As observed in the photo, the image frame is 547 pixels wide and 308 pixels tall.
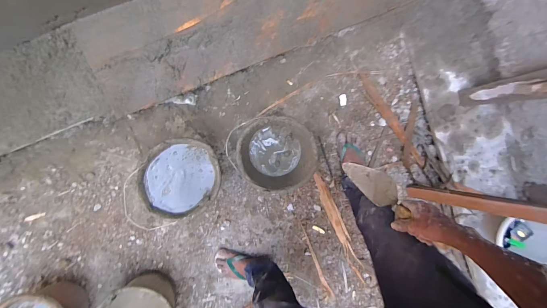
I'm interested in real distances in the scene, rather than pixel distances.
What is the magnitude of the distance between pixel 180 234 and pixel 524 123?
4.938 feet

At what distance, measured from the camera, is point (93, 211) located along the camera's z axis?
118.9 centimetres

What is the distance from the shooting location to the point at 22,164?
1.115 metres

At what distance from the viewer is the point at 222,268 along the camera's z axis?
120.8 cm

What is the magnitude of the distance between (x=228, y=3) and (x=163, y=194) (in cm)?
75.1

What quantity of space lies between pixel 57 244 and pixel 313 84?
50.29 inches

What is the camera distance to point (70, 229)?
1183mm

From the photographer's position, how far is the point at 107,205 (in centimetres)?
118.7

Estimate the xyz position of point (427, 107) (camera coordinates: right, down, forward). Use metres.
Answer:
(0.665, -0.199, 1.192)

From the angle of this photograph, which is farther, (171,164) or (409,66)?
(409,66)

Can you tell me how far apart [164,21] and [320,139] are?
764 mm

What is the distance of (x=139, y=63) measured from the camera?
101.2 centimetres

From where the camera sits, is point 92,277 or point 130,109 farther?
point 92,277

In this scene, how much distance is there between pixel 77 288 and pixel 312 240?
1028 mm

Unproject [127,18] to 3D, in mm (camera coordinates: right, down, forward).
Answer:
(-521, -483, 987)

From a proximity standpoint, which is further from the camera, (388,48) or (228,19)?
(388,48)

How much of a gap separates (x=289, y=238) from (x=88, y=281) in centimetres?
88.8

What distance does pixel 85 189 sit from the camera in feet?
3.880

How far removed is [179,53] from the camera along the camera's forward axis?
3.369ft

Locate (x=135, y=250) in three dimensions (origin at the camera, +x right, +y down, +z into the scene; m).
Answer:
(-0.602, 0.424, 1.212)

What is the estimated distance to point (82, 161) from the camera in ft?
3.840
